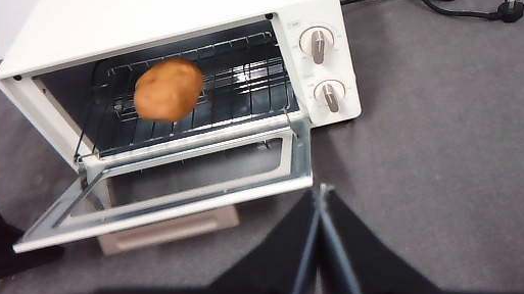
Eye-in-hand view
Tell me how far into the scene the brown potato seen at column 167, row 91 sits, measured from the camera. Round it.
The brown potato seen at column 167, row 91 sits about 51 centimeters away.
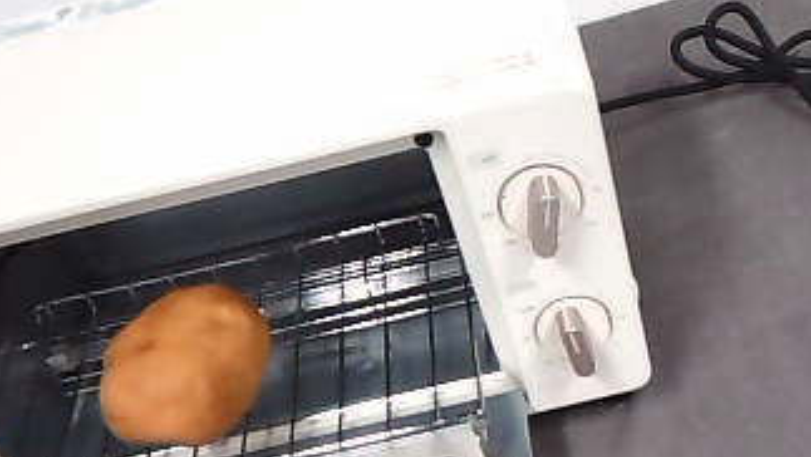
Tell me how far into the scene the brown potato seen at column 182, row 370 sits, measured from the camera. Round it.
The brown potato seen at column 182, row 370 sits about 49 centimeters away.
